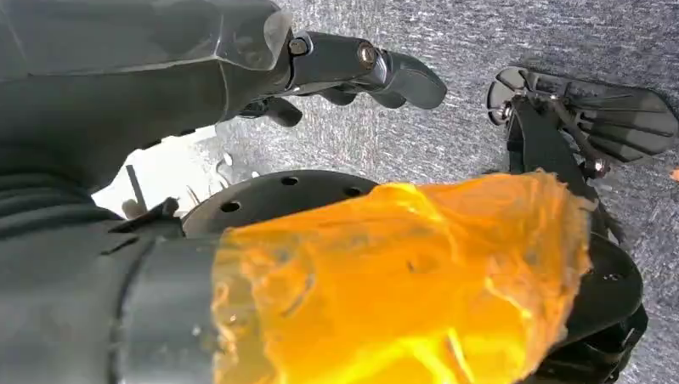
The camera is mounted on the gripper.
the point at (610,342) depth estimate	0.184 m
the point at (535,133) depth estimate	0.378 m
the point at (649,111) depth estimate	0.456 m
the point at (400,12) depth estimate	0.686 m
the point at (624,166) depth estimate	0.517 m
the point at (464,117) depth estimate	0.671 m
